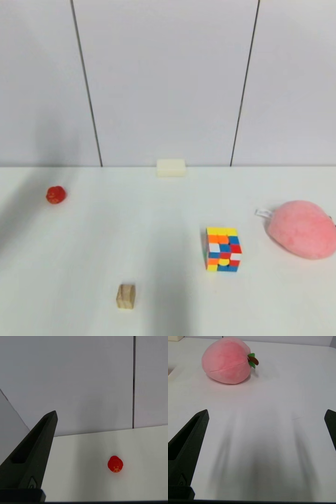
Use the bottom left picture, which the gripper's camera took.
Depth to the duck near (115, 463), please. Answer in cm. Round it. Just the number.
44
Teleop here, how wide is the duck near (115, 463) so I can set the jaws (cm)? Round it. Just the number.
5
